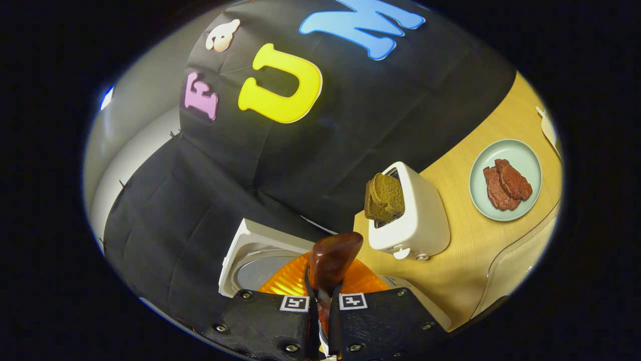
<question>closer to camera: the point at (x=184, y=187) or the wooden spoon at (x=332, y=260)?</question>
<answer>the wooden spoon at (x=332, y=260)</answer>
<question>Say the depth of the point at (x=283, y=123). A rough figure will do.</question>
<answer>21 inches</answer>
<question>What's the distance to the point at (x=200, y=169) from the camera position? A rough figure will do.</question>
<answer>34 inches</answer>
